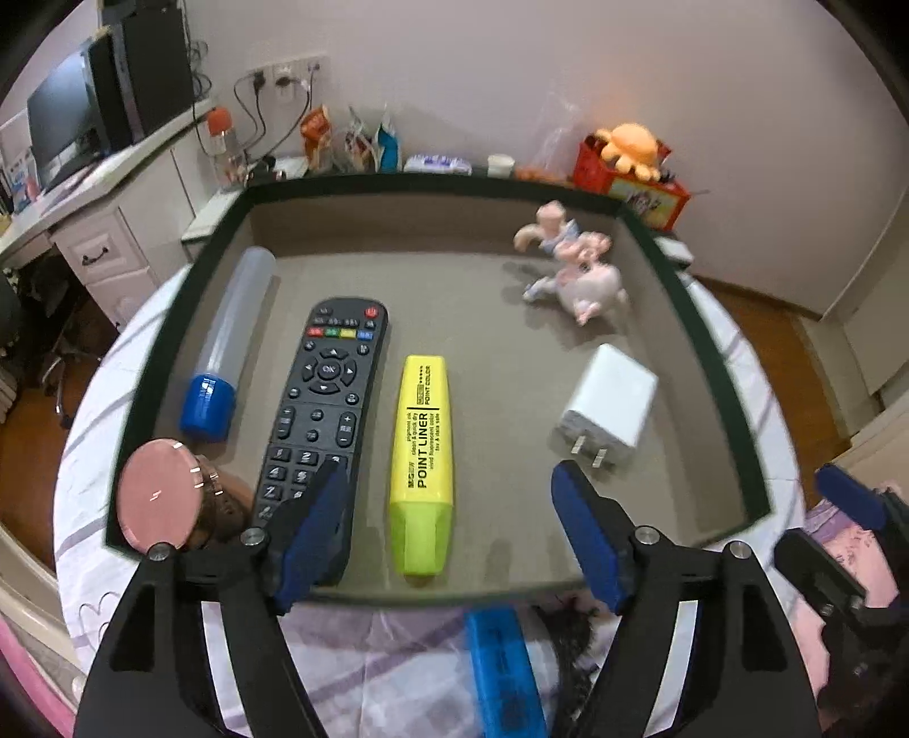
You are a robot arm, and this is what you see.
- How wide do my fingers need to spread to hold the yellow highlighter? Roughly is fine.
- 1 inch.
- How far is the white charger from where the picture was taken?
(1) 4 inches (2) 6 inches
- 2
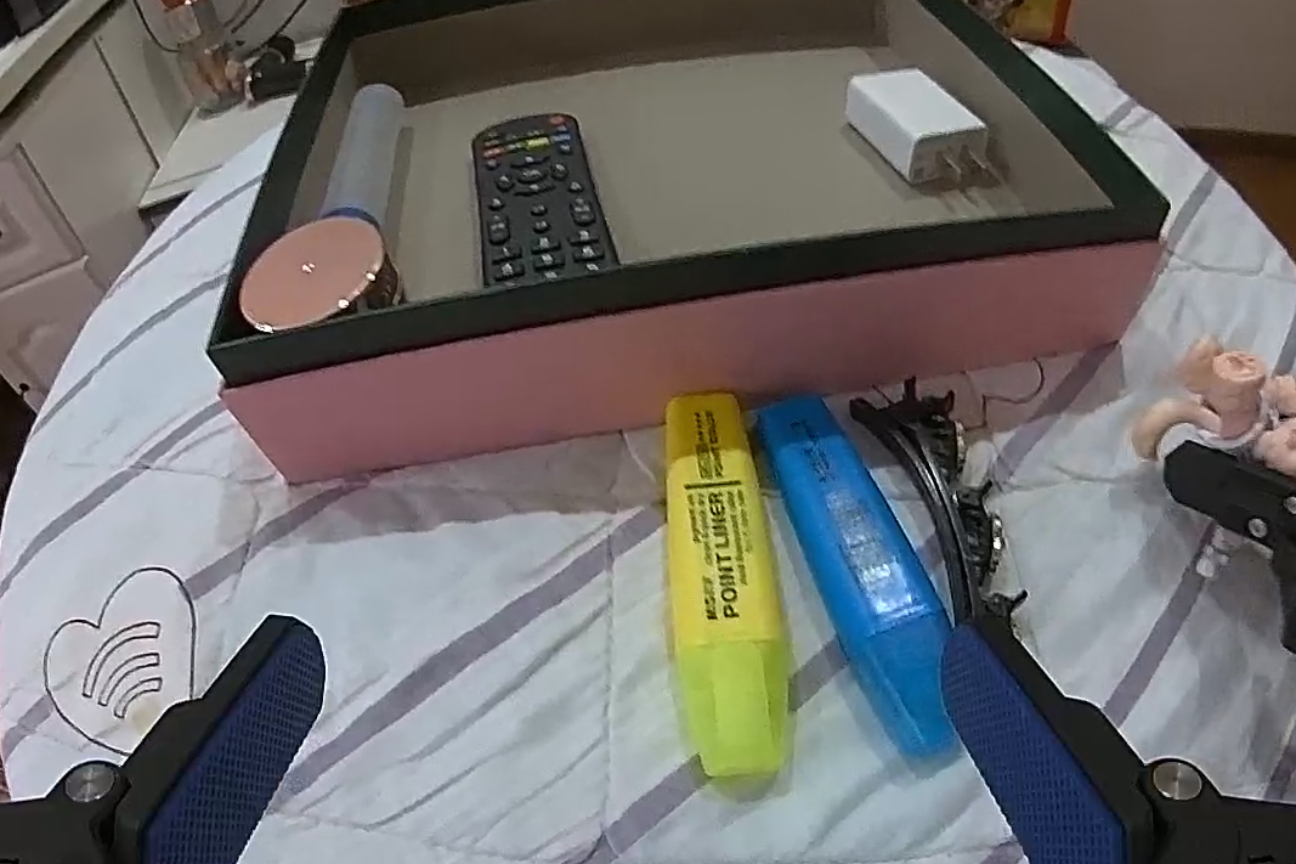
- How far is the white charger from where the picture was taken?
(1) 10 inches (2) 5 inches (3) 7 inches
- 1
